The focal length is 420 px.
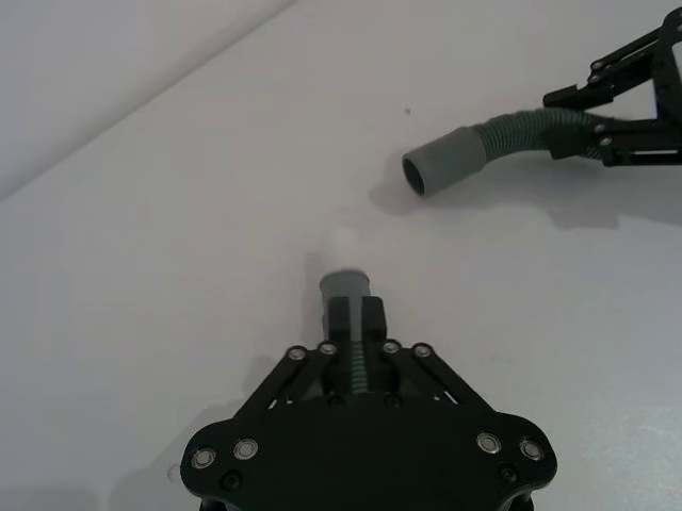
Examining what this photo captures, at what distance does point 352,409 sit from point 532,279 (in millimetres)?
135

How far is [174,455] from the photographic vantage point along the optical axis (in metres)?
0.151

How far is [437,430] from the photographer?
0.325 feet

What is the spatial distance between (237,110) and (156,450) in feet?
0.624

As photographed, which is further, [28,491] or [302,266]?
[302,266]

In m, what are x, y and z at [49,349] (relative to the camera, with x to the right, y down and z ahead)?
(-0.118, 0.038, 0.169)

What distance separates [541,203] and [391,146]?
89 millimetres

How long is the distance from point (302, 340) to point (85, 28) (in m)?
0.208

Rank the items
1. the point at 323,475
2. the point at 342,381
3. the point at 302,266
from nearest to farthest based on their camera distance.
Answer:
1. the point at 323,475
2. the point at 342,381
3. the point at 302,266

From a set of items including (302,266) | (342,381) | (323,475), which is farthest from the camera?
(302,266)

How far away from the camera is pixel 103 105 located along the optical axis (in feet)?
0.824

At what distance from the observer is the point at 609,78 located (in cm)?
20.4

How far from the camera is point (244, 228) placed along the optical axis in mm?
208

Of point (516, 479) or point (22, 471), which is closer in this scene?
point (516, 479)

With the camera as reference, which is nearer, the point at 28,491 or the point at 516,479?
the point at 516,479

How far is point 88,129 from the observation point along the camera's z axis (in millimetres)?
241

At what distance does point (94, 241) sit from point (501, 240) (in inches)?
7.88

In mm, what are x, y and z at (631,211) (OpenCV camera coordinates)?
(161, -25, 229)

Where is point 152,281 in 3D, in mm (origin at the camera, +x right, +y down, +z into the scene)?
(-84, 11, 189)

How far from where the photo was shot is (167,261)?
0.195 meters

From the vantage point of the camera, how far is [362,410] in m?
0.105

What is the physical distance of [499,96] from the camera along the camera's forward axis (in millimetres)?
278

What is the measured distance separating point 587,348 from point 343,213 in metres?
0.129
